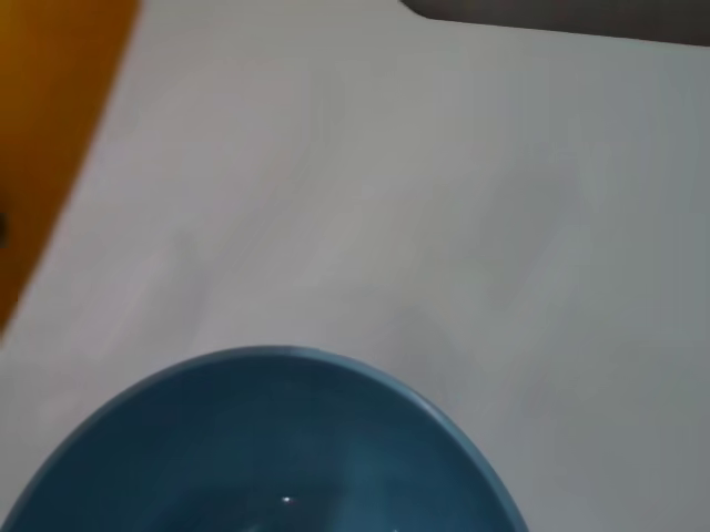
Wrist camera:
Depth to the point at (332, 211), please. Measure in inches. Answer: 15.7 inches.
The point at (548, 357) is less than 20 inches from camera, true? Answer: Yes.
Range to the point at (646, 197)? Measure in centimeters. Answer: 35.5 centimeters.
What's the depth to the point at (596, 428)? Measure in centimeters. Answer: 29.0 centimeters.
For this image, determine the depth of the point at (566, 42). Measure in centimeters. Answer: 44.5 centimeters.
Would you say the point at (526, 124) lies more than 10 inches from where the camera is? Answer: Yes.
